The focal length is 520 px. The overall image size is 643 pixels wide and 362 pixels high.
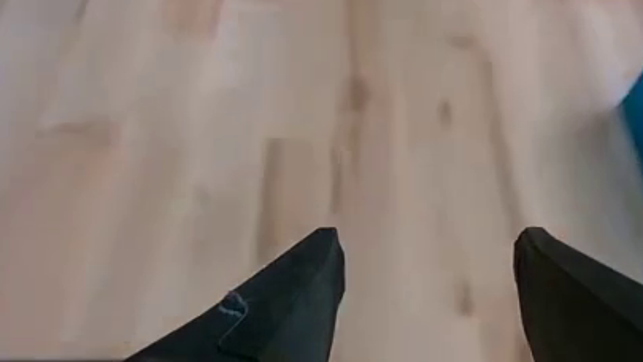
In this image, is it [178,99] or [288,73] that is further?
[288,73]

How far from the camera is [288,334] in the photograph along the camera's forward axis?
0.068 meters

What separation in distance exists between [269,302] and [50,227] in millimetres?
256

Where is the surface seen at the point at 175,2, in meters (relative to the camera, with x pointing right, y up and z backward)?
(-0.105, 0.130, -0.387)

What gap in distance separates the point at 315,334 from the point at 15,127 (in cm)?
29.6

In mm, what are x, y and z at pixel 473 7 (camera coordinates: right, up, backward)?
(136, 155, -443)

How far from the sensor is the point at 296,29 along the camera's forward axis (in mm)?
394

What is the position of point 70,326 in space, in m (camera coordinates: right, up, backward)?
(-0.120, -0.070, -0.269)

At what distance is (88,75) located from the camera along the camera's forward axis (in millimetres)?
343

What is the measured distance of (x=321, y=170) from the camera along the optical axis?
13.16 inches

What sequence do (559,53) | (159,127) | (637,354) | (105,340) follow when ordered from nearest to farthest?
(637,354) < (105,340) < (159,127) < (559,53)

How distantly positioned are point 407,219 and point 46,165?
210 mm

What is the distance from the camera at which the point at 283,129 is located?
1.136 ft

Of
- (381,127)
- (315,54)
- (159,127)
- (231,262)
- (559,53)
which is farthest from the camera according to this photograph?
(559,53)

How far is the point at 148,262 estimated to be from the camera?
29.0 centimetres

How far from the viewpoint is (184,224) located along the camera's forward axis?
0.303 meters

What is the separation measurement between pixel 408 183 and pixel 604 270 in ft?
0.857

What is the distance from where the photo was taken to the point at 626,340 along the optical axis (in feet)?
0.208

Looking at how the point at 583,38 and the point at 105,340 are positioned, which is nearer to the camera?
the point at 105,340

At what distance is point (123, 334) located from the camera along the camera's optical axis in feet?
0.887

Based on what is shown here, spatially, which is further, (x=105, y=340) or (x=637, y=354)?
(x=105, y=340)

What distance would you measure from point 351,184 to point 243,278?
0.293 ft

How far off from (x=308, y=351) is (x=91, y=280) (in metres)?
0.231
